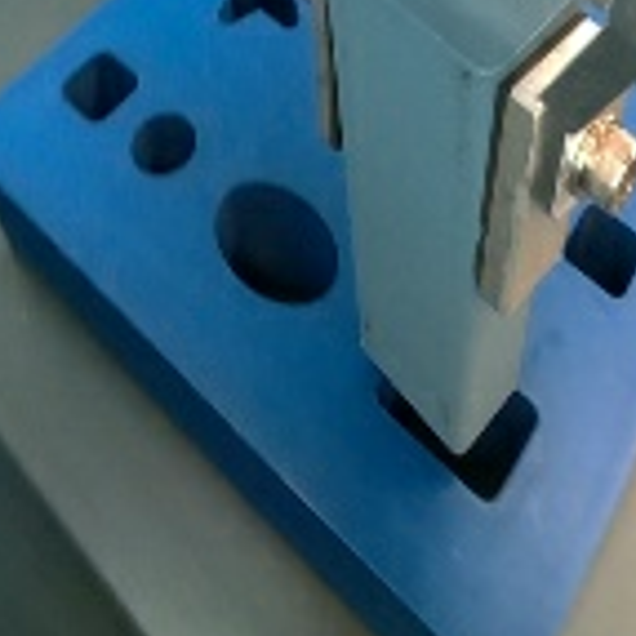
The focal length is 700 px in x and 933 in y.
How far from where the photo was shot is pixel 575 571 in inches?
7.15

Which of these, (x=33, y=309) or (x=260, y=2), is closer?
(x=33, y=309)

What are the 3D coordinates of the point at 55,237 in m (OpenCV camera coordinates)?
(-0.083, -0.019, 0.232)

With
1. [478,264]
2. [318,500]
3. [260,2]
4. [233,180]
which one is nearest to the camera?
[478,264]

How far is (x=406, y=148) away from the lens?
132 mm

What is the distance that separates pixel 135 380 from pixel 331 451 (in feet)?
0.322

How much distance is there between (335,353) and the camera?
0.211m

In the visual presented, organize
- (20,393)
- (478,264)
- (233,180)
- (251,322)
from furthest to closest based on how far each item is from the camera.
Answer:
(20,393)
(233,180)
(251,322)
(478,264)

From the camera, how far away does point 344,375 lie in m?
0.208

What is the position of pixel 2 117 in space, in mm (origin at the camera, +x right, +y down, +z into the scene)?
(-109, -52, 253)

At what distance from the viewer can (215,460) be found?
244mm

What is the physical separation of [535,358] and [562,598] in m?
0.055

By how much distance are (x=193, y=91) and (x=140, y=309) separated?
2.79 inches

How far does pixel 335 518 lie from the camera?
190mm

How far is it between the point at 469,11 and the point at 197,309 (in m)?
0.128

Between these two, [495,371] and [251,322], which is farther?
[251,322]

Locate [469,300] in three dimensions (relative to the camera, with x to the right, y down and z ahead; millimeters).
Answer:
(31, -3, 142)

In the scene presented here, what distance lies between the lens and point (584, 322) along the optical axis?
212mm

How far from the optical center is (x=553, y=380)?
20.5cm

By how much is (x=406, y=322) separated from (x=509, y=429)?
0.068m

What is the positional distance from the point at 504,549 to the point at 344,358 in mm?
63

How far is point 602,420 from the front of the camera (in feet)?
0.653
